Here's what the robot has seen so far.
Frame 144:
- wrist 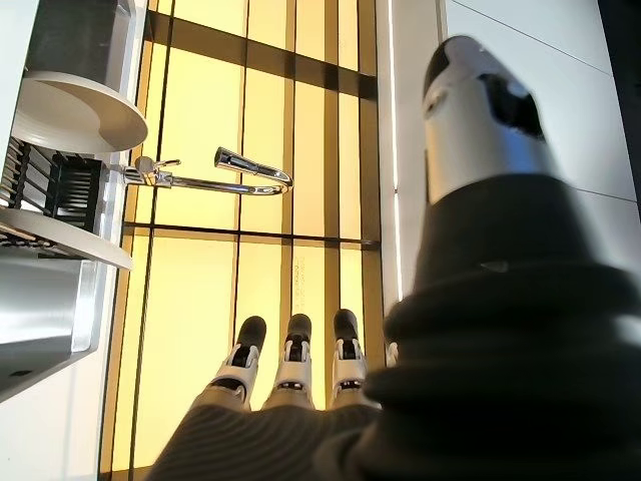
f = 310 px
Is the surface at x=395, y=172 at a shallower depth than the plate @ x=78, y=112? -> No
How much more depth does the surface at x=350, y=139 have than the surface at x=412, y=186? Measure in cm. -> ~20.8 centimeters
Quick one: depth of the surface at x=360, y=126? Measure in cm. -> ~112.2 centimeters
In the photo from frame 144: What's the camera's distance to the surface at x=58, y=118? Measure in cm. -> ~43.7 centimeters
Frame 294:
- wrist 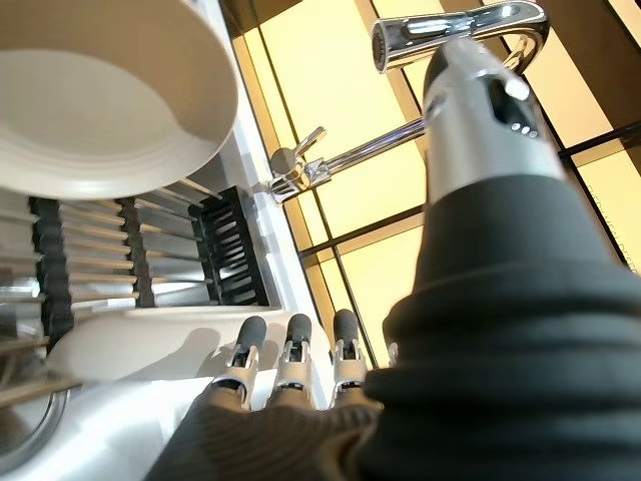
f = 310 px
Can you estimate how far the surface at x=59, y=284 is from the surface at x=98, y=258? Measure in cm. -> ~5.0 centimeters
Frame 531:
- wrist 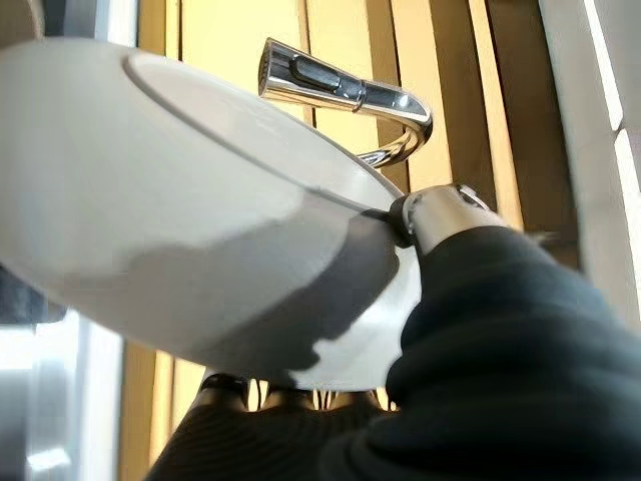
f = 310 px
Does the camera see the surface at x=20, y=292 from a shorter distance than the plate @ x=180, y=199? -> No
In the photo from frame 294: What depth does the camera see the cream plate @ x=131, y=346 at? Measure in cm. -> ~16.6 centimeters
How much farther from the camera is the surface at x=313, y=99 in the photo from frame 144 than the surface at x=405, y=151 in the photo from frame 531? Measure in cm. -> 66.9 centimeters
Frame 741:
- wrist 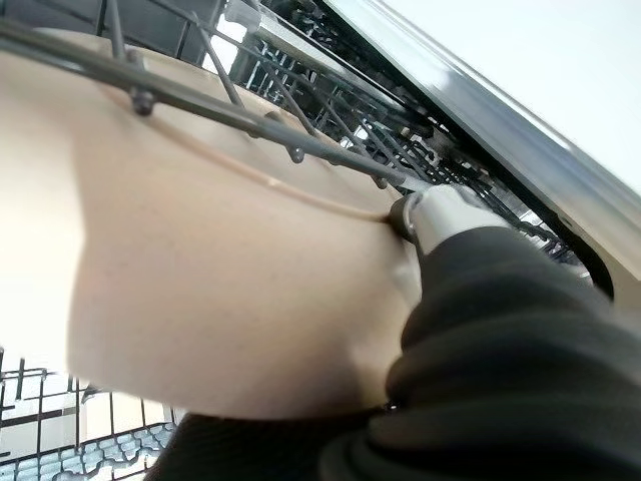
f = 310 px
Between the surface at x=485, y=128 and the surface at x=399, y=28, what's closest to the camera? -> The surface at x=485, y=128
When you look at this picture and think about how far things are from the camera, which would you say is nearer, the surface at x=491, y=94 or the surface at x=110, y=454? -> The surface at x=491, y=94
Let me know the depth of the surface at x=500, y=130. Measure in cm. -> ~17.7 centimeters
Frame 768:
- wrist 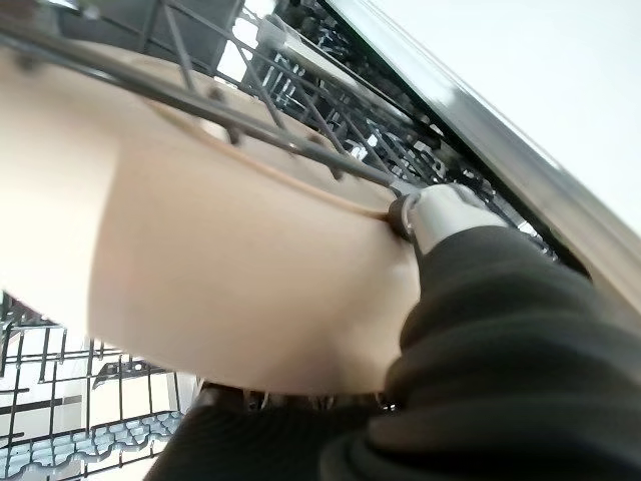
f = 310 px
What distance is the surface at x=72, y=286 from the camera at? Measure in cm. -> ~7.5 centimeters
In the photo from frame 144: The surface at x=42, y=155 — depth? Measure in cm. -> ~55.2 centimeters
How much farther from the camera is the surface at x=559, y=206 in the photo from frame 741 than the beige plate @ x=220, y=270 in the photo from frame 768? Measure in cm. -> 8.2 centimeters
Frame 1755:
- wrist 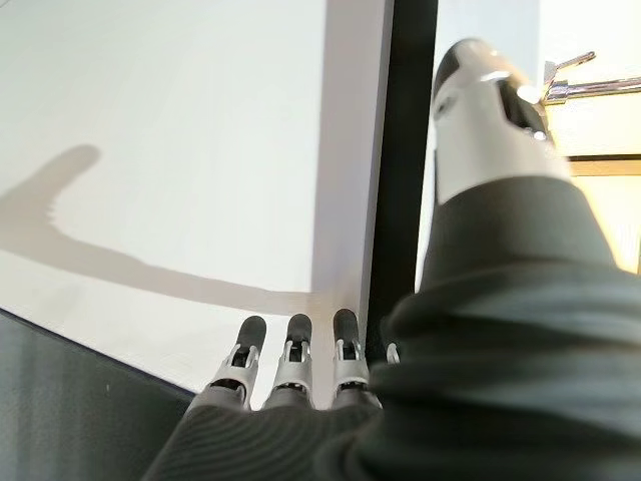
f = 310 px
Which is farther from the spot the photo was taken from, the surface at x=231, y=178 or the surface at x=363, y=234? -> The surface at x=231, y=178
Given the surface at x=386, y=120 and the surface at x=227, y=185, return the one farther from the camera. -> The surface at x=227, y=185
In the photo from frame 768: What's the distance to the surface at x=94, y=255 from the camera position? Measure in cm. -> ~7.4 centimeters
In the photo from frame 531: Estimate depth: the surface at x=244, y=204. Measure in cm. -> ~8.9 centimeters
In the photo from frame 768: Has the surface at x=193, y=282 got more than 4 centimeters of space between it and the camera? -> Yes
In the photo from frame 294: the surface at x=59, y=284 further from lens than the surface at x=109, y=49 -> Yes
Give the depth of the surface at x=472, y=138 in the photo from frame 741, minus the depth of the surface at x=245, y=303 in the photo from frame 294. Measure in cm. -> -20.6 centimeters
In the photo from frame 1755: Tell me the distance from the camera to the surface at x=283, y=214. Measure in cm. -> ~18.2 centimeters
